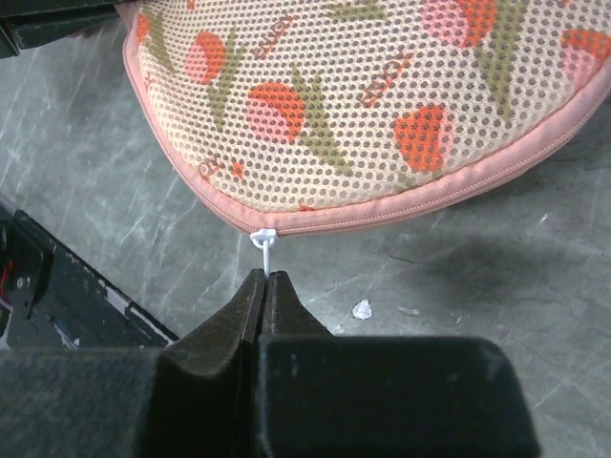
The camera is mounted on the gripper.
Q1. Pick the nearer of the spot at pixel (35,293) and the spot at pixel (174,149).
A1. The spot at pixel (174,149).

Q2. Distance, the spot at pixel (232,152) to the spot at pixel (136,204), in cm? Round it.
A2. About 20 cm.

Q3. What distance separates the spot at pixel (232,152) from the camera, in cm? Round it.
A3. About 14 cm.

Q4. Which has more distance from the camera: the spot at pixel (434,245) or the spot at pixel (136,204)?
A4. The spot at pixel (136,204).

